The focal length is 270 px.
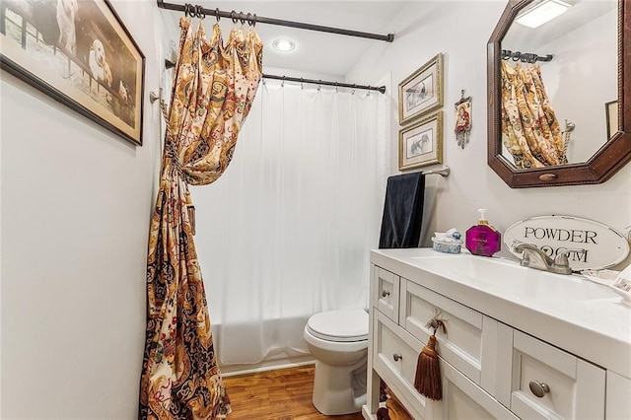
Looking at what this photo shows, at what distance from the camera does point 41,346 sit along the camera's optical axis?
599 mm

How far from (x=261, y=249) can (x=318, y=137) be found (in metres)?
0.92

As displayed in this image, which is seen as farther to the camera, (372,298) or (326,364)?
(326,364)

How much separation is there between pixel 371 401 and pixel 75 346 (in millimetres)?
1207

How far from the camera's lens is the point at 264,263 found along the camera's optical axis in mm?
1917

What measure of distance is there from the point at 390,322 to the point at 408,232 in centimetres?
61

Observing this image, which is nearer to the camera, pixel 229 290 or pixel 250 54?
pixel 250 54

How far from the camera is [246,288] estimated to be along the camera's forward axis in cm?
190

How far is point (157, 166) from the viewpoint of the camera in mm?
1430

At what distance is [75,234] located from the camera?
714 millimetres

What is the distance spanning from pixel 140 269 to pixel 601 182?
170 cm

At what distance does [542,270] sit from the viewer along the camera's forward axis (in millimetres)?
900

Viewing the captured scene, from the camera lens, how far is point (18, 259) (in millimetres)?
533

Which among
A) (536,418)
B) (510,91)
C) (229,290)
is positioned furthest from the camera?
(229,290)

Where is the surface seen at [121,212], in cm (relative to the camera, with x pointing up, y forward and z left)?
(-1, 100, 71)

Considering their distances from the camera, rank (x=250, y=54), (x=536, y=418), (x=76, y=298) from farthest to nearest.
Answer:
(x=250, y=54)
(x=76, y=298)
(x=536, y=418)

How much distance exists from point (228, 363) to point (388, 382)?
4.03ft

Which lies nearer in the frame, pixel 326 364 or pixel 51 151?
pixel 51 151

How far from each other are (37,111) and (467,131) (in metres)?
1.51

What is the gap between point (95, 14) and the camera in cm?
78

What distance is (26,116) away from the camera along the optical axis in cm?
55

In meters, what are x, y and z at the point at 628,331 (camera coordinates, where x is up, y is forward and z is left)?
(-0.20, 0.45, -0.51)

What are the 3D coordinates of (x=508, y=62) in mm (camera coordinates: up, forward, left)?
(592, 1092, -775)
